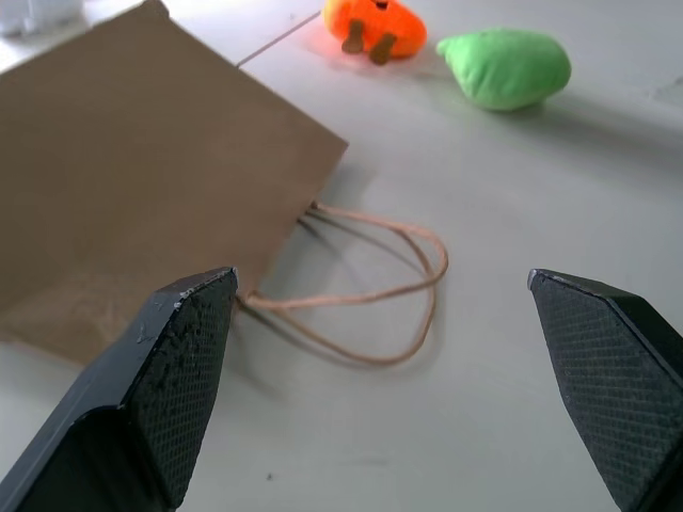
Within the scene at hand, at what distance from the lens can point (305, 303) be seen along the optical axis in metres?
0.22

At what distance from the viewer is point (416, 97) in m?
0.35

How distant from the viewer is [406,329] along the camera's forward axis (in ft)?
0.70

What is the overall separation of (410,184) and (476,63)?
0.389 feet

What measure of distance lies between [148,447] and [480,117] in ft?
1.12

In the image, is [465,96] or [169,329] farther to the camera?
[465,96]

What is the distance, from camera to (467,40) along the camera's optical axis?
329 mm

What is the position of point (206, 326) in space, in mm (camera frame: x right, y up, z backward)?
(-26, -13, -81)

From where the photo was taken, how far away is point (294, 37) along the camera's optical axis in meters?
0.39

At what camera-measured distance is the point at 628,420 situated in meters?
0.07

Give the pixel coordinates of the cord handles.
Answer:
(363, 299)

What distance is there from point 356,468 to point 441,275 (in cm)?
11.1

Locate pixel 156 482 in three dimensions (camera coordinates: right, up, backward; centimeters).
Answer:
(-2.8, -3.4, -6.4)

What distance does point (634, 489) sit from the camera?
65 mm

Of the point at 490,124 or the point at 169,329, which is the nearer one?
the point at 169,329

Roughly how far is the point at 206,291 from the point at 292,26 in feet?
1.31

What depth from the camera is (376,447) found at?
178mm

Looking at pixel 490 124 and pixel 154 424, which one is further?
pixel 490 124
